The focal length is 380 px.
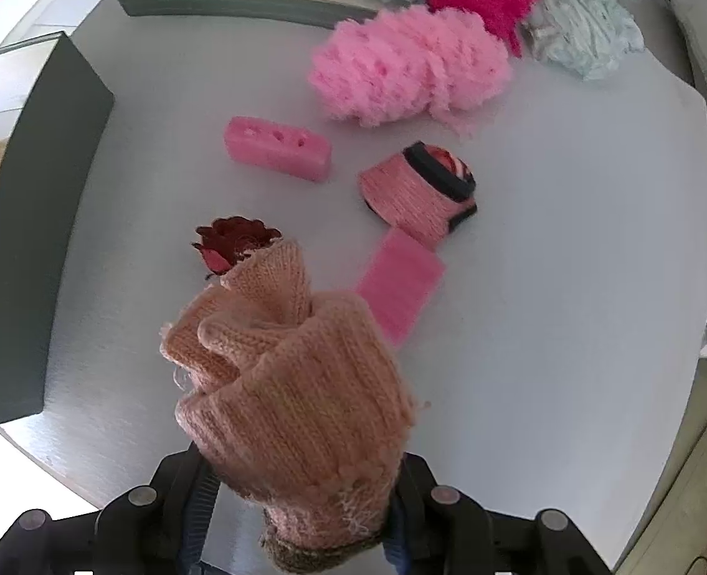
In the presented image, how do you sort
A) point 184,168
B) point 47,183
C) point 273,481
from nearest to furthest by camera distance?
point 273,481 < point 47,183 < point 184,168

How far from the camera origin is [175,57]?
254 millimetres

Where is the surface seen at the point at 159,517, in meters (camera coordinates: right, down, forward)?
(-0.038, 0.046, 0.060)

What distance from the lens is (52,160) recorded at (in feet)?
0.614

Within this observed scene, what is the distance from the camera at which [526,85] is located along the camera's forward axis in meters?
0.286

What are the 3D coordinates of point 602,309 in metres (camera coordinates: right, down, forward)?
(0.210, 0.012, 0.272)

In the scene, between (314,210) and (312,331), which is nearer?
(312,331)

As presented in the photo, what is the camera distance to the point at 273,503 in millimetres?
68

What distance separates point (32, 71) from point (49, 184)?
0.364 feet

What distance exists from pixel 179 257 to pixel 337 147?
0.433 ft

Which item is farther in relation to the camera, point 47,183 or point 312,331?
point 47,183

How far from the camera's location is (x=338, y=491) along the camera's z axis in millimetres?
67

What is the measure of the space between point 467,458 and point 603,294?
0.176 meters

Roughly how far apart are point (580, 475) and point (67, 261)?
446mm

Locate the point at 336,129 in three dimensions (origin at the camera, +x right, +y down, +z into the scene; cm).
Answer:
(-0.9, -11.3, 25.9)

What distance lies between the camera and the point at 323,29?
27.1 centimetres

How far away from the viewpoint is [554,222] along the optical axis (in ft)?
0.893

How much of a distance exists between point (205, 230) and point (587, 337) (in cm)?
28.9

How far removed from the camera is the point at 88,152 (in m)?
0.229

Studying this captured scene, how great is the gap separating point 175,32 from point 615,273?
0.428m

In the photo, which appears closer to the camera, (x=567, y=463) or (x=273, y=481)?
(x=273, y=481)

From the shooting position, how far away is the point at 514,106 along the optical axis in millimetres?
281

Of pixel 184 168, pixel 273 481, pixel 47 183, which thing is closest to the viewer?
pixel 273 481
